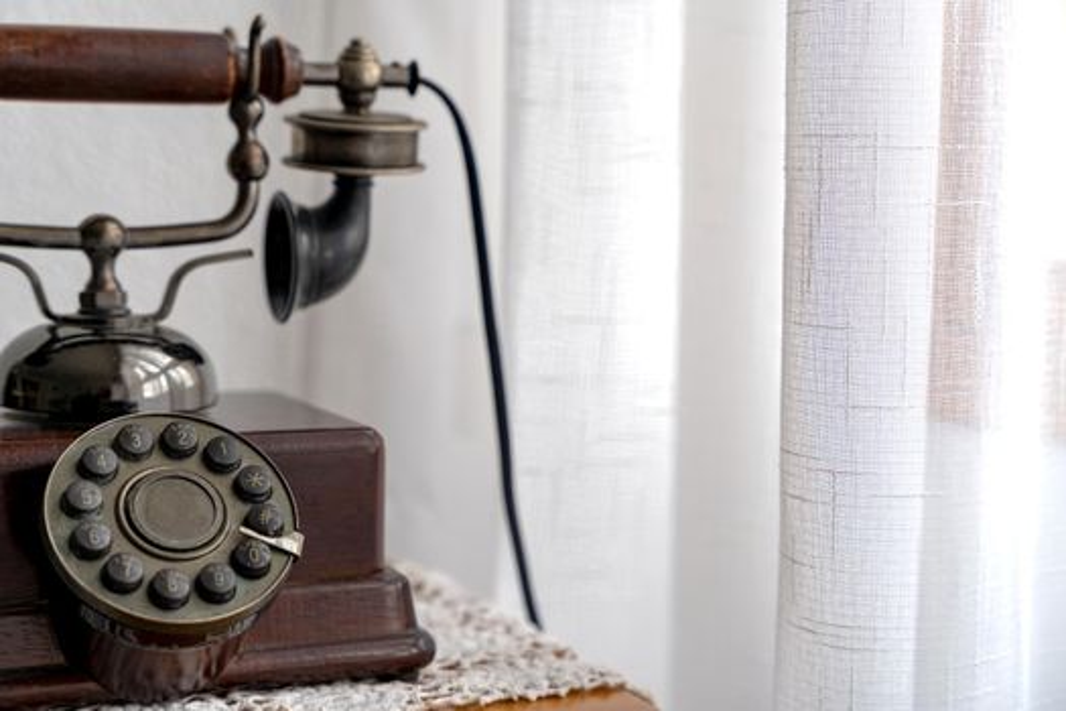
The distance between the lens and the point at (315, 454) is 67.3 centimetres.
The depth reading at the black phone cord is 77.6 centimetres.
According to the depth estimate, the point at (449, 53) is 87.3 centimetres from the camera.
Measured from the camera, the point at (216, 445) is 65.0 centimetres away.
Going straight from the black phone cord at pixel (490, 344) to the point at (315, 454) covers 11.6 centimetres.
